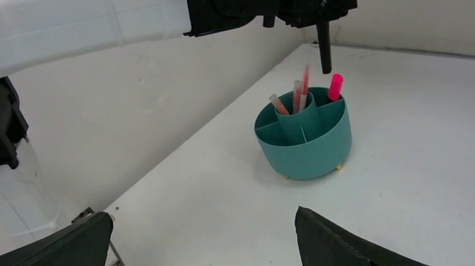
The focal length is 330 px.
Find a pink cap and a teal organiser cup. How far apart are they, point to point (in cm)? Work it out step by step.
Pink cap: at (337, 81), depth ~ 48.3 cm
Teal organiser cup: at (304, 144), depth ~ 47.0 cm
Offset across the image ~ 11.0 cm
Depth offset = 48.3 - 47.0 = 1.3 cm
Straight-line distance = sqrt(offset across the image**2 + depth offset**2) = sqrt(11.0**2 + 1.3**2) = 11.1 cm
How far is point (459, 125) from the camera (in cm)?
49.0
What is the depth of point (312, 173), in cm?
51.4
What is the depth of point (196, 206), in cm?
61.7
